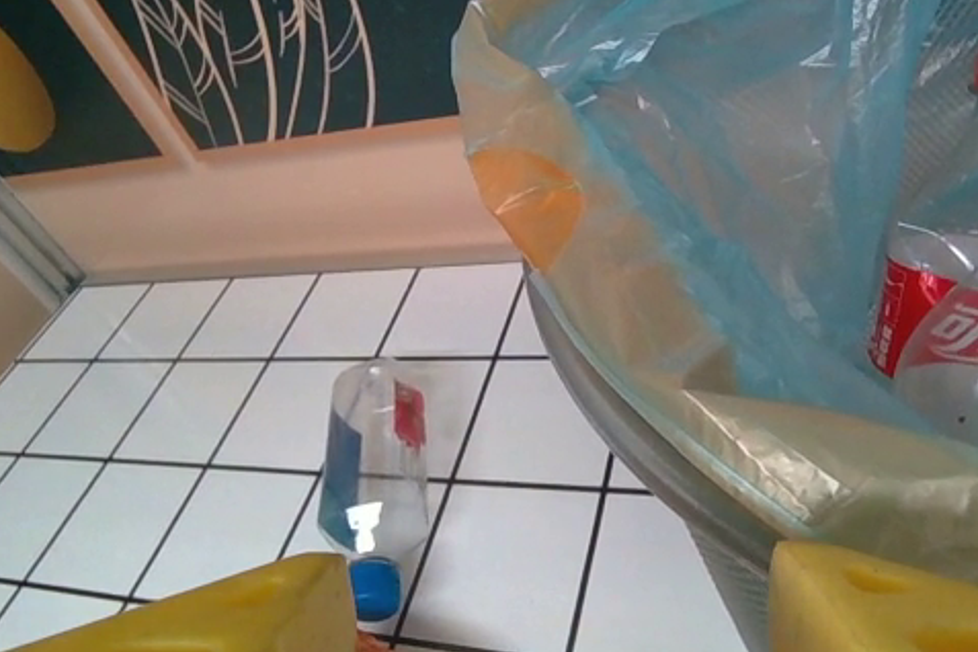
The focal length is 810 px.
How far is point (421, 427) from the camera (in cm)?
51.1
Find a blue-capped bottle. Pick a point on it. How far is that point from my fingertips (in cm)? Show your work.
Where the fingertips would meet: at (556, 590), depth ≈ 9.3 cm
Blue-capped bottle: at (372, 486), depth ≈ 46.1 cm
Ahead = object depth − fingertip depth = 46.1 − 9.3 = 36.8 cm
Right of the fingertips ≈ -9.7 cm
Down from the fingertips ≈ 7.7 cm
Distance = √(ahead² + right² + down²) = √(36.8² + (-9.7)² + 7.7²) = 38.8 cm
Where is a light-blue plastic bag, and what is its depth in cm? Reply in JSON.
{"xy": [706, 103], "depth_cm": 24.5}
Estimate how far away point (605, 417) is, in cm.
13.6
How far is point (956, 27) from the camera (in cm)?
27.0
